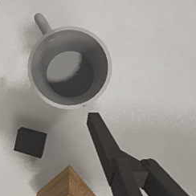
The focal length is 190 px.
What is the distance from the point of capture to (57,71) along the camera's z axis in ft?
0.83

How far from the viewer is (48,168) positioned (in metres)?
0.26

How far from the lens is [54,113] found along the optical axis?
261 mm

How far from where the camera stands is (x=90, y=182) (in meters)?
0.27

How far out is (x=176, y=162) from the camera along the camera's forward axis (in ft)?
0.93

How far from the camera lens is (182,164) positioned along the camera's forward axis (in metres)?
0.28
